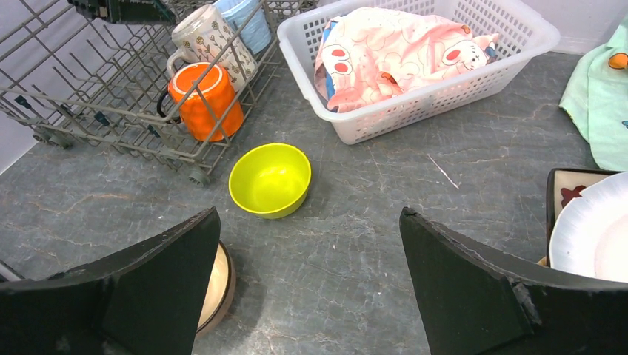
**Would lifting the orange mug straight up in the picture leave it on the right side of the image?**
no

**If a tool sweeps the thin white scratch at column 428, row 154 leftward in the camera image, does the thin white scratch get closer to the orange mug?**
yes

